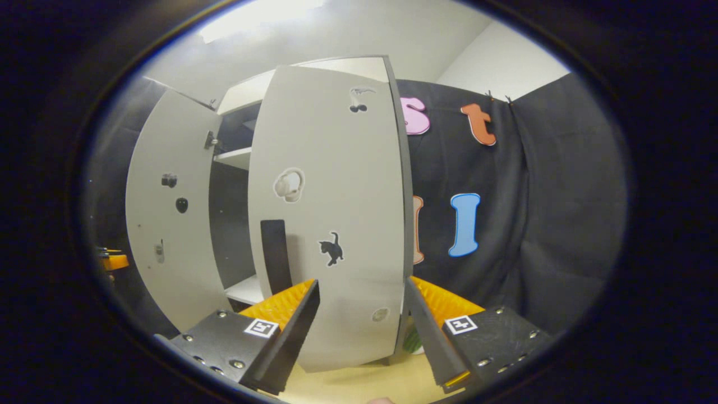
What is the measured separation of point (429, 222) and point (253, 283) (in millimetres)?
731

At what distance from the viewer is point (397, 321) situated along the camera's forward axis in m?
0.314

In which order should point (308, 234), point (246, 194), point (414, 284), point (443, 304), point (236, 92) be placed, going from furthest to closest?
1. point (246, 194)
2. point (236, 92)
3. point (308, 234)
4. point (414, 284)
5. point (443, 304)

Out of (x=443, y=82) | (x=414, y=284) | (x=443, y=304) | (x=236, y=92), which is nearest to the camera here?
(x=443, y=304)

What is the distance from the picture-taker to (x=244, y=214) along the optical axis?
54.3 centimetres

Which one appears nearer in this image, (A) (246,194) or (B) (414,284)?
(B) (414,284)

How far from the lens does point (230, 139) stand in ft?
1.423

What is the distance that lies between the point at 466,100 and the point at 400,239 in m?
0.984

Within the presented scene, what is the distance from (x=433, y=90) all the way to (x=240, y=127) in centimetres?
94.2

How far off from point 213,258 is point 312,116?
1.582ft

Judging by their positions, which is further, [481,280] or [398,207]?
[481,280]

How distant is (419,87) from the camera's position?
2.346 feet

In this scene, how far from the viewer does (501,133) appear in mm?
677

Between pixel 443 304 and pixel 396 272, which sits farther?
pixel 396 272

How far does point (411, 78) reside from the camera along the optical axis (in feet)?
6.006

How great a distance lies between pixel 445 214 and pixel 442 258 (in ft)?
0.743

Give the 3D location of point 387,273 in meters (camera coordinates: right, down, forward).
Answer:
(0.053, 0.143, 0.313)

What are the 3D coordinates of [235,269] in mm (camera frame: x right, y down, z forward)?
(-411, 237, 454)

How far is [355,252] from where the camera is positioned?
0.296 metres

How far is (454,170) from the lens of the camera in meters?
0.701

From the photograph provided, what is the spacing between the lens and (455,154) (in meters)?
0.701

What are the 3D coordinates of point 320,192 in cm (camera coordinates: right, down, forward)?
(-6.1, -2.4, 27.2)

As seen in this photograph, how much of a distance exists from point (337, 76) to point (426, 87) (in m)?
0.737
